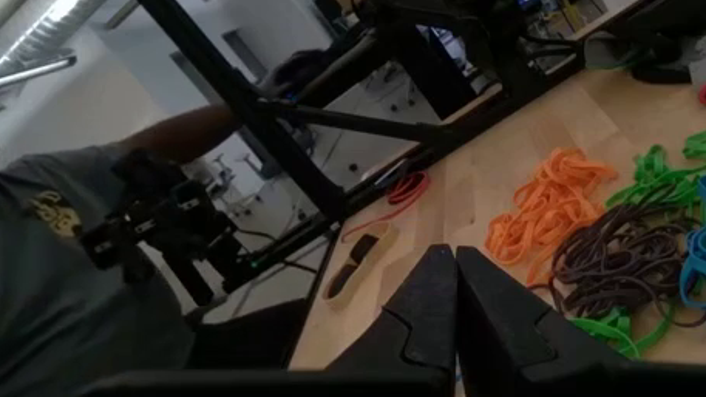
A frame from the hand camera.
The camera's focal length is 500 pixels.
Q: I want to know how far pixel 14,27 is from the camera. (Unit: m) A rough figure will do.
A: 4.0
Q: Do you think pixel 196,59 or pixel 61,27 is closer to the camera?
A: pixel 196,59
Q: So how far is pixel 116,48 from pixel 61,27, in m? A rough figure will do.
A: 0.5
